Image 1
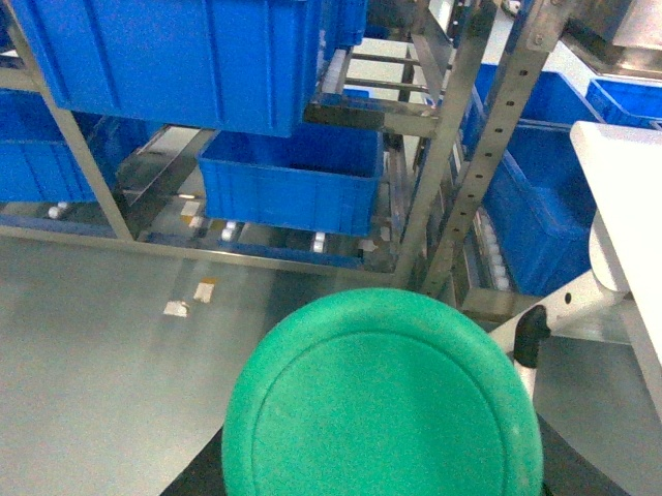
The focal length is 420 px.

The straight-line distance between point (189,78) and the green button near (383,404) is 20.6 inches.
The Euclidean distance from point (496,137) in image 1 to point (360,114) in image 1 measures 9.7 inches.
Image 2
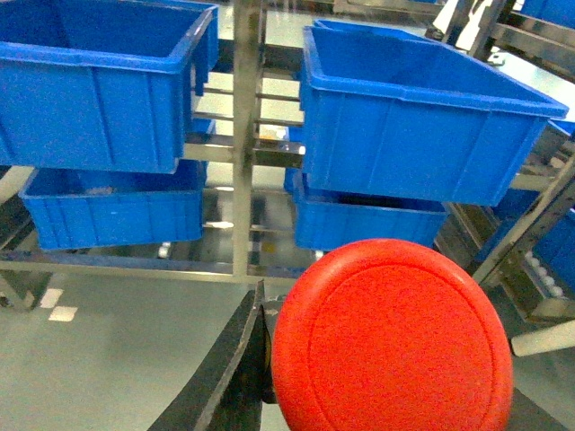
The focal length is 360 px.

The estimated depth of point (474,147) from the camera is 20.8 inches.
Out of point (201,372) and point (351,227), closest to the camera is point (201,372).
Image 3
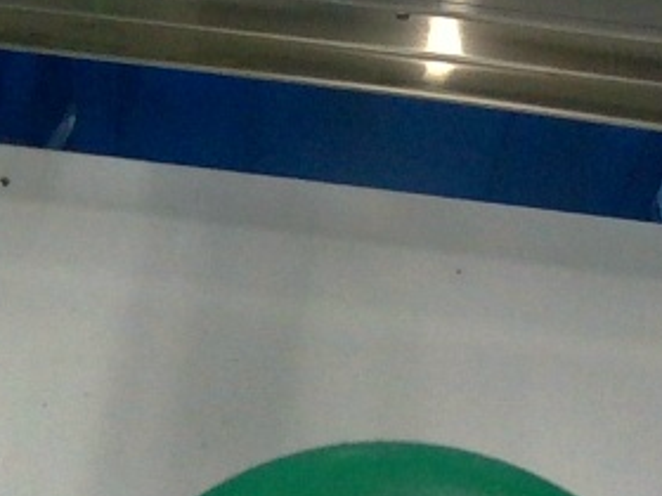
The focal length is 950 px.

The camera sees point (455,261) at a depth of 16.6 inches.
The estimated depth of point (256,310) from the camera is 15.3 inches.
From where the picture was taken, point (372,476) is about 2.5 inches away.
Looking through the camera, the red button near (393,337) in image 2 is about 2.5 inches away.
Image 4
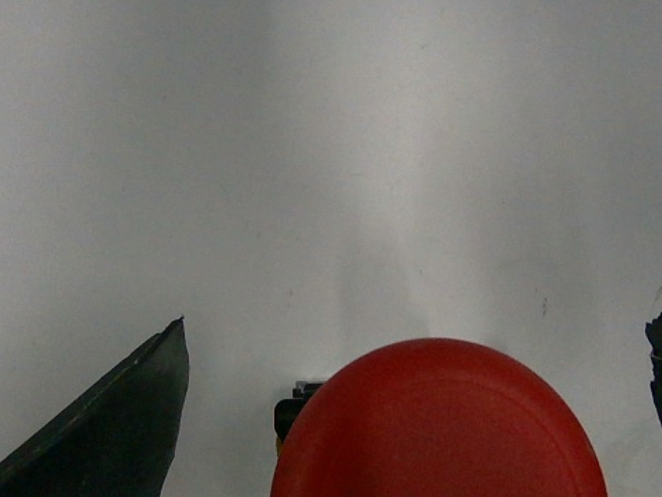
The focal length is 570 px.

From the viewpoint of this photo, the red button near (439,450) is 2.6 inches away.
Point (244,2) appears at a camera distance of 6.3 inches.
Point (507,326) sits 5.5 inches from the camera.
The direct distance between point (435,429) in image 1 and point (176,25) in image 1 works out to 20.5 inches.
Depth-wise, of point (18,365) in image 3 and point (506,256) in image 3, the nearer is point (18,365) in image 3.
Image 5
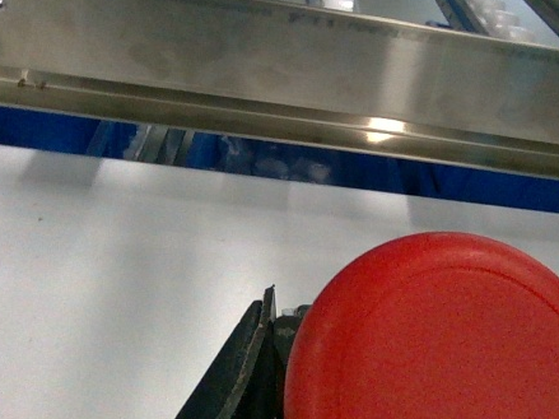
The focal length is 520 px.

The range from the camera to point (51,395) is 12.6 inches.
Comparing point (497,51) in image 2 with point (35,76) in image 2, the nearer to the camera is point (35,76) in image 2.
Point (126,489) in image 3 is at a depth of 12.7 inches.
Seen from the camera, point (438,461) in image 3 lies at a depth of 2.6 inches.
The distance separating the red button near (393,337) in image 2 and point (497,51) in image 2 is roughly 53.1 inches.
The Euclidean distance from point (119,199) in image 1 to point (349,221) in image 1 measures 20.6 inches.
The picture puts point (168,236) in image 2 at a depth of 39.6 inches.
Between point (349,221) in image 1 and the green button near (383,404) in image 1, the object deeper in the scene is point (349,221) in image 1.
